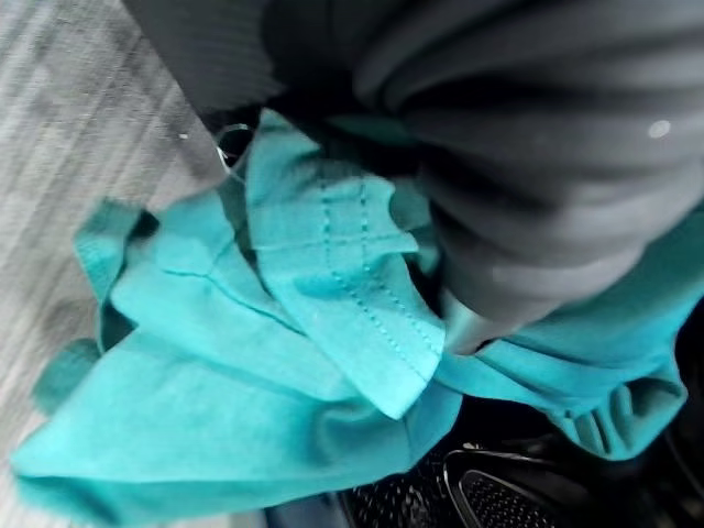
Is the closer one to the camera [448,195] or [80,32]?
[448,195]

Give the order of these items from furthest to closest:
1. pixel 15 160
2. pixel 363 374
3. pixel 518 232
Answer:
pixel 15 160 > pixel 363 374 > pixel 518 232

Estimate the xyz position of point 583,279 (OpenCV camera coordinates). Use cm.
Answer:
(4.2, -0.1, 6.6)

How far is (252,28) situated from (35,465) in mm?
130

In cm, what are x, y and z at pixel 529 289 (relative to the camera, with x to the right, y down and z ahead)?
(3.4, 0.1, 6.9)

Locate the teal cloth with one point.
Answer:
(274, 363)

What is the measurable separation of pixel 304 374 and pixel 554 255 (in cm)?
6.6

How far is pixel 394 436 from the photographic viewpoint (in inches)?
4.25

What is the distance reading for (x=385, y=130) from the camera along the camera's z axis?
77 millimetres

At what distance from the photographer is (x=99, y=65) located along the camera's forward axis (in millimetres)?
336

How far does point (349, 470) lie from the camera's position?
103 mm

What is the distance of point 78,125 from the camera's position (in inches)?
13.32

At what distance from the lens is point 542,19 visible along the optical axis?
0.037 metres

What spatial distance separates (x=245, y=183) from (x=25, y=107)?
0.392 m

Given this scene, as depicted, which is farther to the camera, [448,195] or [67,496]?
[67,496]

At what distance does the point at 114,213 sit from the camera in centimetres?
8.6

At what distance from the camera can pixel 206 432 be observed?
0.322ft

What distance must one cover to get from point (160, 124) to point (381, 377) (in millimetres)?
427
